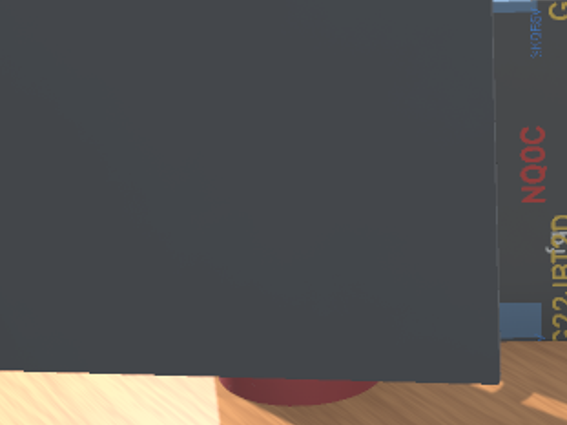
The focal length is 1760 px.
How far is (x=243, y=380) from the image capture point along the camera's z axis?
0.92 meters

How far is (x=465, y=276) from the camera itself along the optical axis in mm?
668

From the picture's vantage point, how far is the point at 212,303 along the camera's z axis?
2.263 ft

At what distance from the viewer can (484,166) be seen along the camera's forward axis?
2.140 ft

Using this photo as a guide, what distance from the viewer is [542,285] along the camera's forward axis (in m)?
0.96

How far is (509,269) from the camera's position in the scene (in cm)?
95.7
